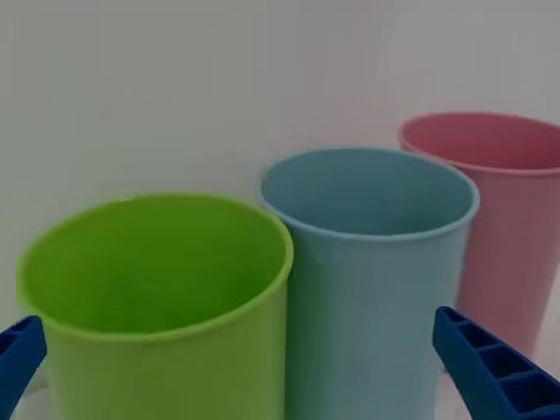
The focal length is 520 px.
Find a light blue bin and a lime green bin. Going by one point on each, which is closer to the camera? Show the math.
Light blue bin: at (369, 297), depth ≈ 33.7 cm
Lime green bin: at (168, 377), depth ≈ 25.5 cm
Compare the depths: 25.5 < 33.7
Closer to the camera: lime green bin
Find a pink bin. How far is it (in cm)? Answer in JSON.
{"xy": [501, 220], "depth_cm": 42.3}
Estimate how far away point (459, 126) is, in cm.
55.0
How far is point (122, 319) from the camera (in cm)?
39.7
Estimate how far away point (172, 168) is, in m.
0.50
